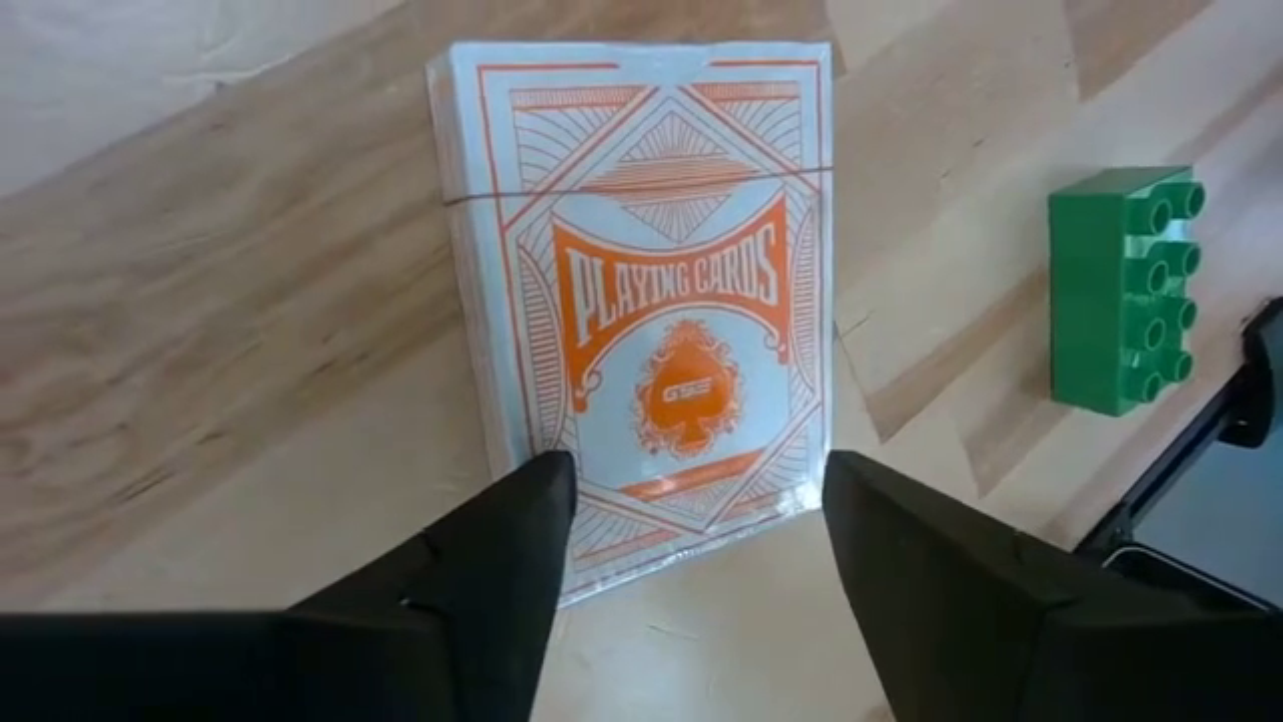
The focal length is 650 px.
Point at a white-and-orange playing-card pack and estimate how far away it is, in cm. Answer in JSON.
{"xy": [634, 157], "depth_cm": 9.0}
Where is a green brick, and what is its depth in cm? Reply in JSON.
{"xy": [1125, 251], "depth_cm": 14.7}
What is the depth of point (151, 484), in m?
0.086
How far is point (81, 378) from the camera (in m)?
0.080
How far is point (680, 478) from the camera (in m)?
0.105
